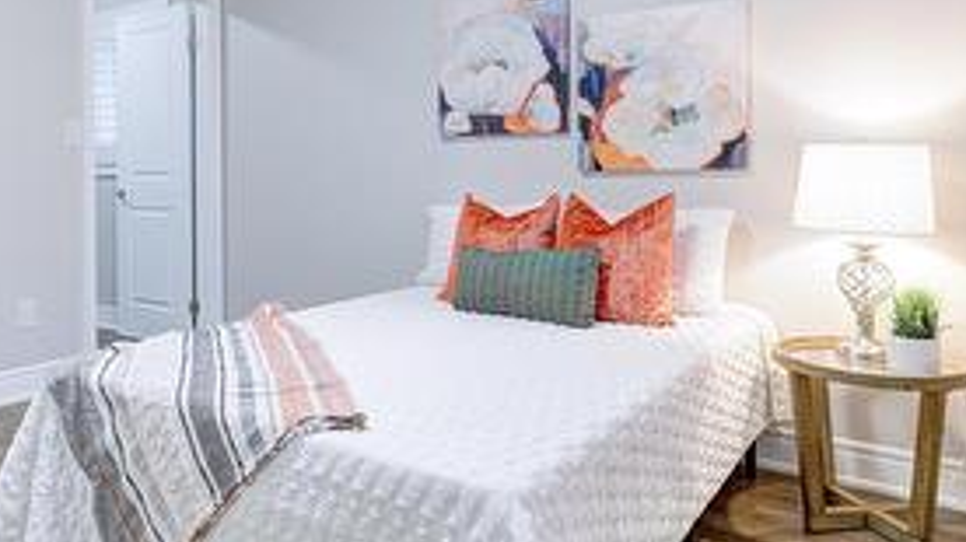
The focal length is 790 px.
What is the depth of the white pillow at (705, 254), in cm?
255.7
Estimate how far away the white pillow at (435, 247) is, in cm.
316.8
